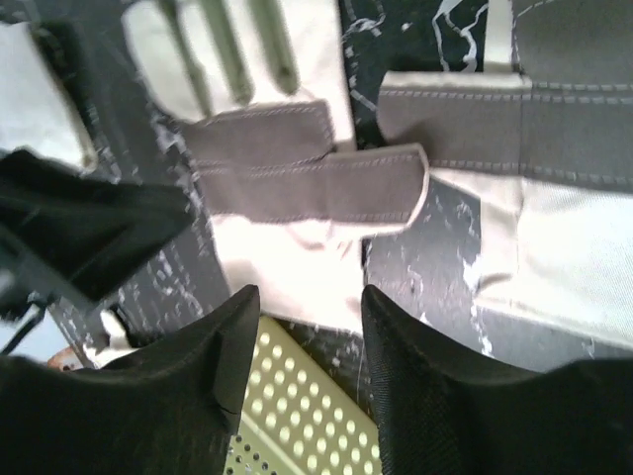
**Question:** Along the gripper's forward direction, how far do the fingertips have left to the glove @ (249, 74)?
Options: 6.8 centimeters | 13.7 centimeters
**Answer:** 13.7 centimeters

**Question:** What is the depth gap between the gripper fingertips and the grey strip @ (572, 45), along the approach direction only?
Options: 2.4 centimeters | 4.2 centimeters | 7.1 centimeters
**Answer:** 7.1 centimeters

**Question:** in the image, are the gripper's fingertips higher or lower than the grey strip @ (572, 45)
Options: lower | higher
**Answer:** lower

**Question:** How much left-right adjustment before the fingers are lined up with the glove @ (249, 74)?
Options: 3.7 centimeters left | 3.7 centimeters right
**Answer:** 3.7 centimeters left

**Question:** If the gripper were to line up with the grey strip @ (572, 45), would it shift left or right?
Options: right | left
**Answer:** right

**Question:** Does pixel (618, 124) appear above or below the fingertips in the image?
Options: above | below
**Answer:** above

